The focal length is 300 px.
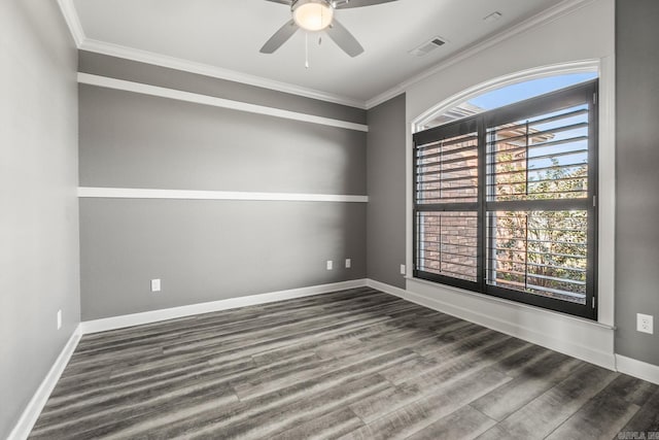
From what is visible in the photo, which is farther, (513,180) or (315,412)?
(513,180)

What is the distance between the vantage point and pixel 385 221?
434 centimetres

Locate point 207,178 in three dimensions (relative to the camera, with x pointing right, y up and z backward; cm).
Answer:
(-139, 47, -345)

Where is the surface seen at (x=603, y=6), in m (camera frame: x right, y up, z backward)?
(2.01, 1.56, -2.22)

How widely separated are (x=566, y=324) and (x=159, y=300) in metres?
3.79

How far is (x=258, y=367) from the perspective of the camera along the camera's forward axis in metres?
2.27

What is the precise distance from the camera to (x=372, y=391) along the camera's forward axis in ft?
6.41

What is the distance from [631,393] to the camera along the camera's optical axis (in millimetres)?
1904

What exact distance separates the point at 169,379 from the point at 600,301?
3.17 metres

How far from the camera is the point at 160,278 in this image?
320cm

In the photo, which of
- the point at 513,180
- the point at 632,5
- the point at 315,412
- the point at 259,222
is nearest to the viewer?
the point at 315,412

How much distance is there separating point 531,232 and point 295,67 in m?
2.95

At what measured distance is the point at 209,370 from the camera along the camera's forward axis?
2.22m

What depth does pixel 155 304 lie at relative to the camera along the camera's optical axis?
319 cm

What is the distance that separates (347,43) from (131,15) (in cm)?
184

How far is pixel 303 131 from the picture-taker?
4.10 metres

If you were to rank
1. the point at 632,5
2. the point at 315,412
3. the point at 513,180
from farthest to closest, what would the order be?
the point at 513,180 → the point at 632,5 → the point at 315,412

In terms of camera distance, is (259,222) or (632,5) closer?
(632,5)

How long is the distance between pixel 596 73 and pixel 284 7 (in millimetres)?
2502

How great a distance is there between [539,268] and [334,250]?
8.09 feet

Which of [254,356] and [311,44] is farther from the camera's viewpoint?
[311,44]

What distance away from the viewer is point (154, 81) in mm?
3180

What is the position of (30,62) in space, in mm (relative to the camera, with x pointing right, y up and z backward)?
(-1699, 895, -1723)
